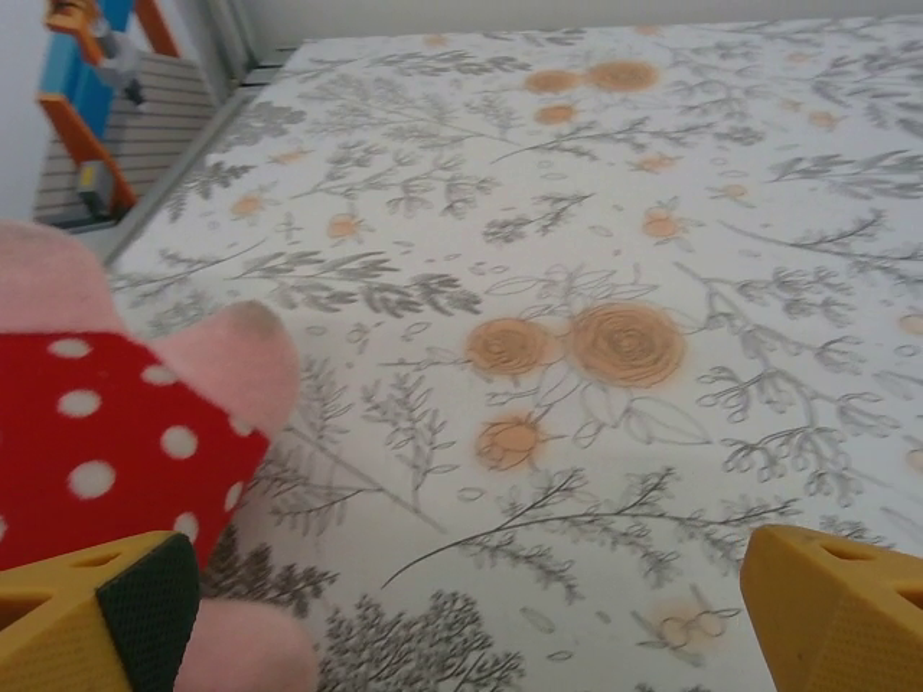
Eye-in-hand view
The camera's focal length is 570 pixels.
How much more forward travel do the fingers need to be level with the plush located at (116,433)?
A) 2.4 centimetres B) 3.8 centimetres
B)
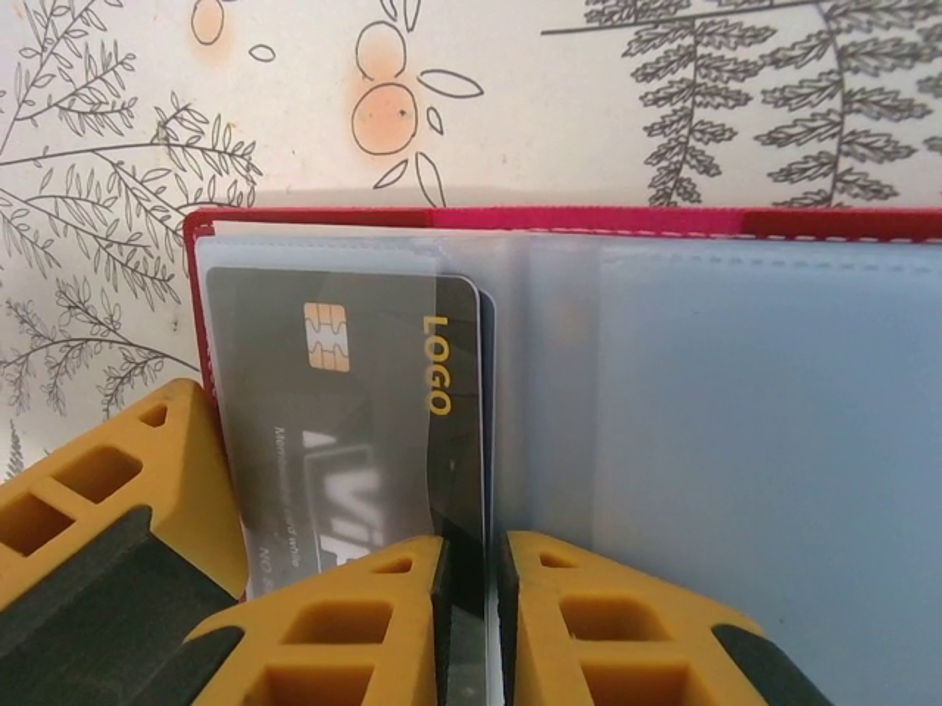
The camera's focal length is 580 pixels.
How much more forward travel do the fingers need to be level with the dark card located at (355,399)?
1.3 centimetres
